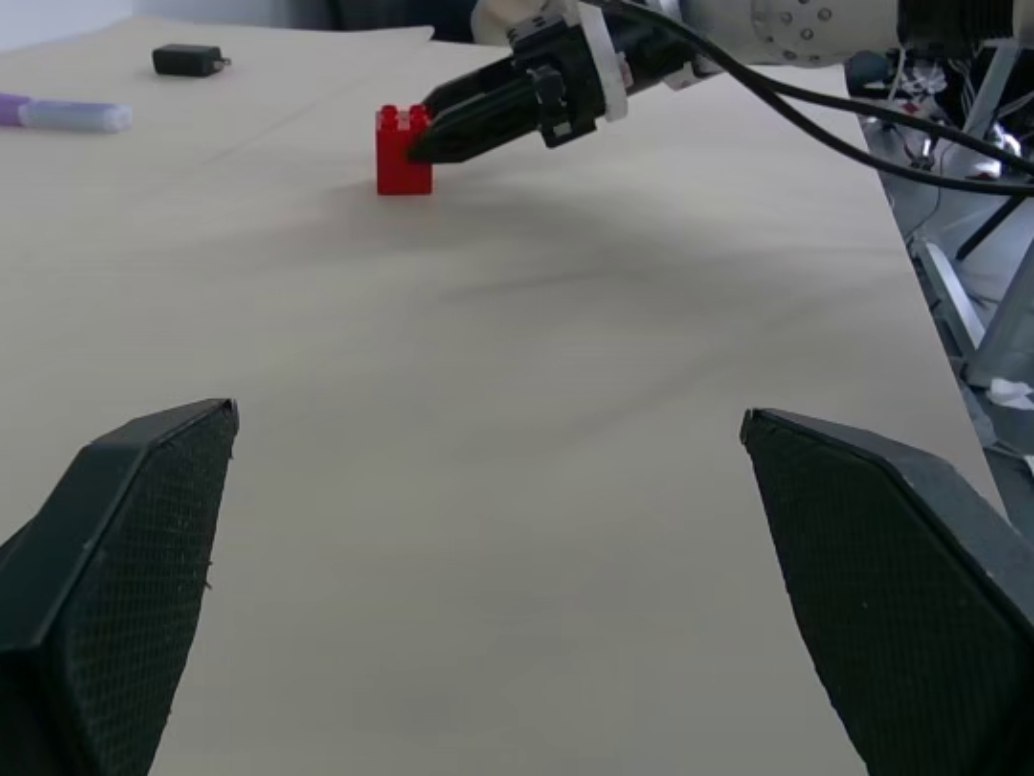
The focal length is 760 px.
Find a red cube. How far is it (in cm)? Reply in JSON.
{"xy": [403, 148], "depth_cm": 41.4}
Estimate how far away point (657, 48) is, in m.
0.371
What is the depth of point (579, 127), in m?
0.392
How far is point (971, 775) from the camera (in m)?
0.061
